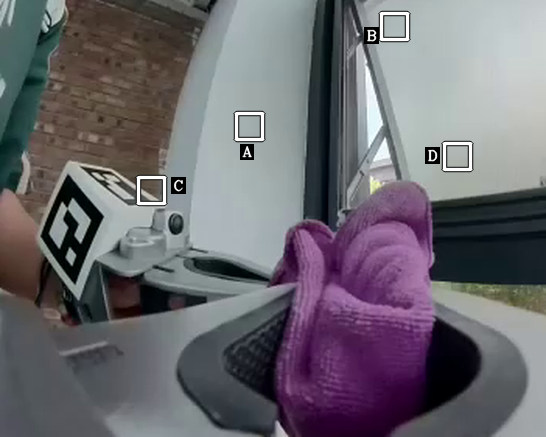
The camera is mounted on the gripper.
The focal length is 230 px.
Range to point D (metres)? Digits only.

0.422

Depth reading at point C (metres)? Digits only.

1.372

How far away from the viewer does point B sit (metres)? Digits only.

0.465

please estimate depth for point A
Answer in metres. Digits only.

0.471

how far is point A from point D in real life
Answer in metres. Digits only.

0.489

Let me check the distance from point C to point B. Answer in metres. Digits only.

1.420

